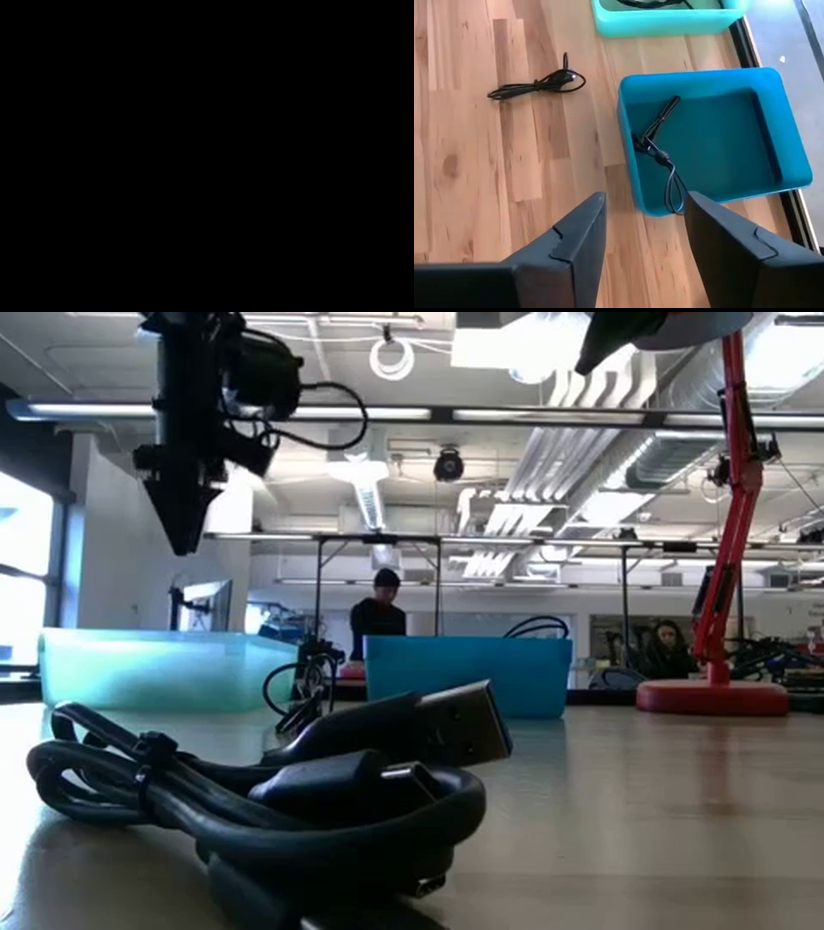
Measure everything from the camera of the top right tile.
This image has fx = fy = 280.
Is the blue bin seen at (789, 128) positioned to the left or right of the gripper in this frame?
Right!
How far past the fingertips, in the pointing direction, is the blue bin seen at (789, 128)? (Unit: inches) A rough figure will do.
Approximately 12 in.
